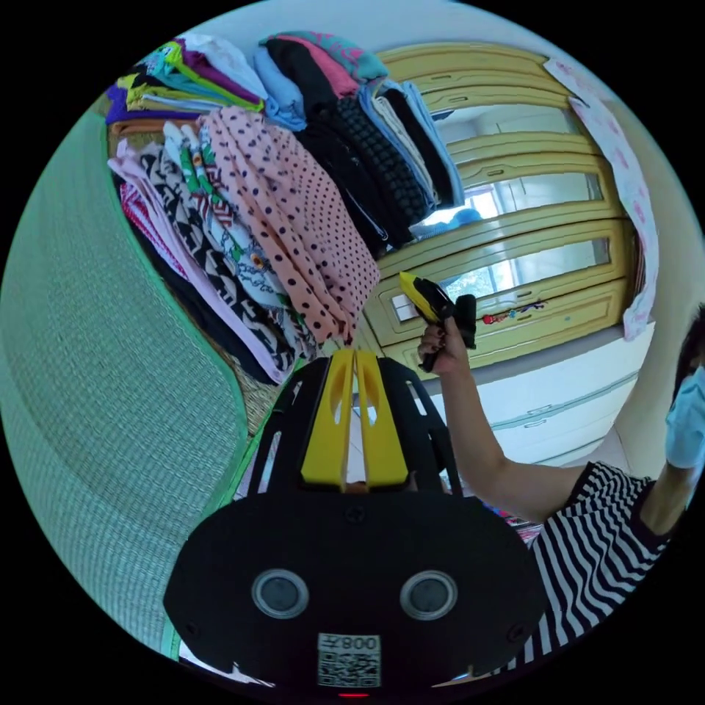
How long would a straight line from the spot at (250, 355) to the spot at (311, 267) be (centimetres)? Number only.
15.2
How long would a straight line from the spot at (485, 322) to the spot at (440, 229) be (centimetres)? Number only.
65.5
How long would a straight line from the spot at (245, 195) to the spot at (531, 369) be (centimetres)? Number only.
172.4
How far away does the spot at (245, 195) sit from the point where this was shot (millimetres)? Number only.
163
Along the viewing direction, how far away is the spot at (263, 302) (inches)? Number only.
8.7
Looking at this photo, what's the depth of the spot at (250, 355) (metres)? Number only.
0.277
